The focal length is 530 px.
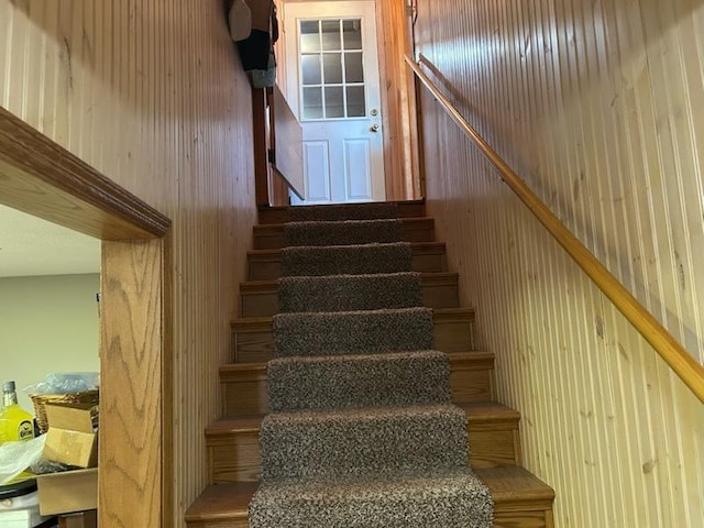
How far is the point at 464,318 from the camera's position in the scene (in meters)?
2.29

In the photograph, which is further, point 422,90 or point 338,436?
point 422,90

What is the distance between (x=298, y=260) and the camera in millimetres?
2717

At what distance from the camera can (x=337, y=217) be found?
3217 mm

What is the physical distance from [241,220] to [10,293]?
4.76ft

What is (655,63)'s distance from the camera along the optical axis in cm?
96

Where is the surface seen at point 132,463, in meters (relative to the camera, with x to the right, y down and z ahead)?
(-0.55, 0.50, 1.32)

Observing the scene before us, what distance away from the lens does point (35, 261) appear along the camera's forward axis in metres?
2.57

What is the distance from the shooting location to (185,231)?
169 cm

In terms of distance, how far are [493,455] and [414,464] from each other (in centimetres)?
28

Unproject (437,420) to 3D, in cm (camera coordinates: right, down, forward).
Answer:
(28, 51, 172)

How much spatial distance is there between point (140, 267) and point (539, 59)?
1.22 m

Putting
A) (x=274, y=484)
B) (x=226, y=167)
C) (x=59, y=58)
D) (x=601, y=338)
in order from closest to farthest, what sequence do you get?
1. (x=59, y=58)
2. (x=601, y=338)
3. (x=274, y=484)
4. (x=226, y=167)

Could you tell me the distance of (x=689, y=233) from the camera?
2.95 ft

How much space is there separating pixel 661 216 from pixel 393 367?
1172 millimetres

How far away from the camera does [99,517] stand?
1.30 meters

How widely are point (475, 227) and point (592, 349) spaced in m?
1.01

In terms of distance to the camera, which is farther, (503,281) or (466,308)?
(466,308)

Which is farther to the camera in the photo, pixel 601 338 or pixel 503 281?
pixel 503 281

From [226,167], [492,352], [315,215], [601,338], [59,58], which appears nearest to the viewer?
[59,58]

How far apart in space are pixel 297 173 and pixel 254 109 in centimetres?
94

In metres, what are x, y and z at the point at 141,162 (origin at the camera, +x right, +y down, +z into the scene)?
(-0.53, -0.26, 1.33)

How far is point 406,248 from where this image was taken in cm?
274
